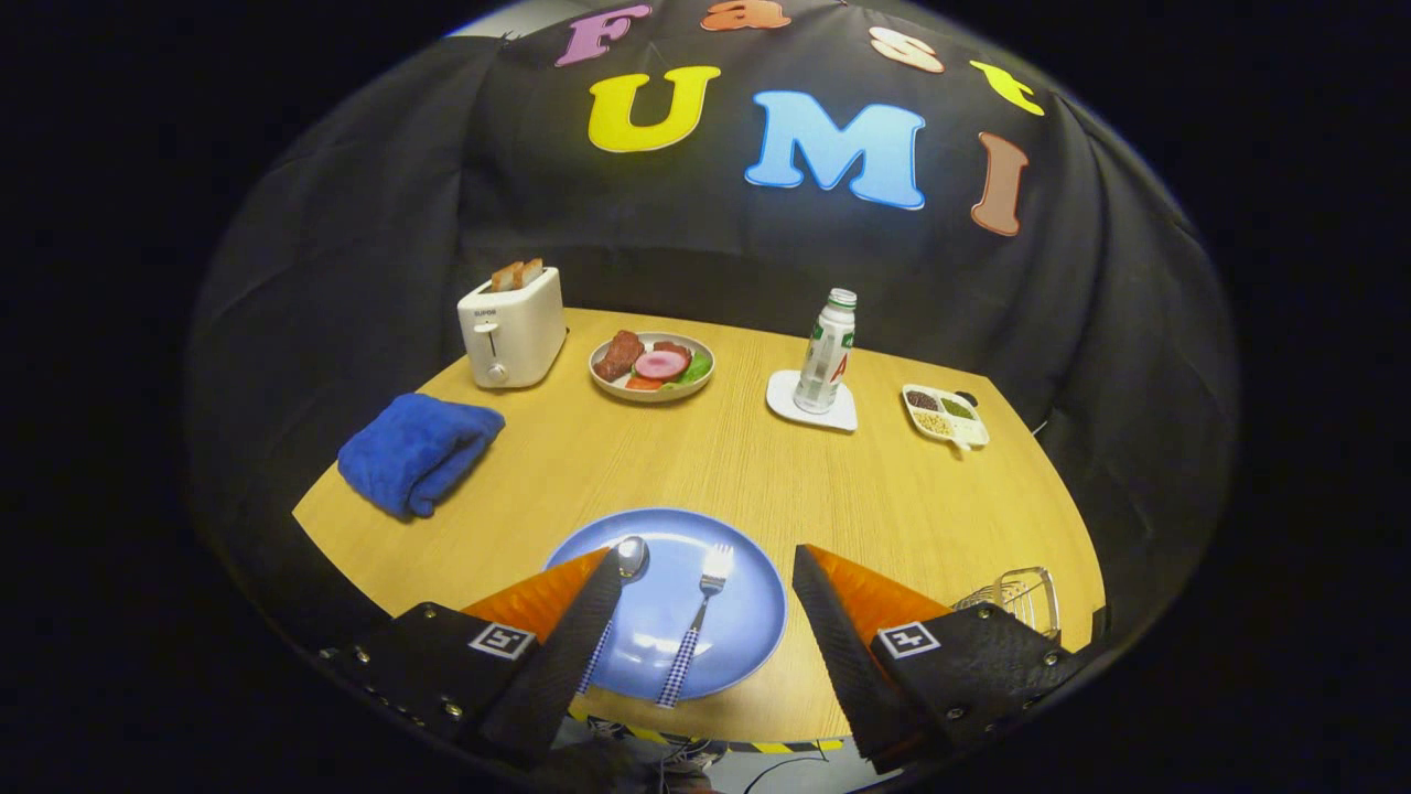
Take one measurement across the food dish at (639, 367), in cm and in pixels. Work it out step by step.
Actual size ≈ 20.3 cm
Opposite edges: (588, 363), (713, 370)
Size in pixels = √((713 - 588)² + (370 - 363)²) = 125 px
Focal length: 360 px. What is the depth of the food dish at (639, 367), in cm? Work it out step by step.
Depth = focal length · actual size / size in pixels = 360 · 20.3 / 125 = 58.5 cm
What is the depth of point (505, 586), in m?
0.244
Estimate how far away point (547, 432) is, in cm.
42.9
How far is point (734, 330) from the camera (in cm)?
75.8
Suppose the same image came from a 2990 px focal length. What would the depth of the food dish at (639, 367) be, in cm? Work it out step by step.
Depth = focal length · actual size / size in pixels = 2990 · 20.3 / 125 = 485.6 cm
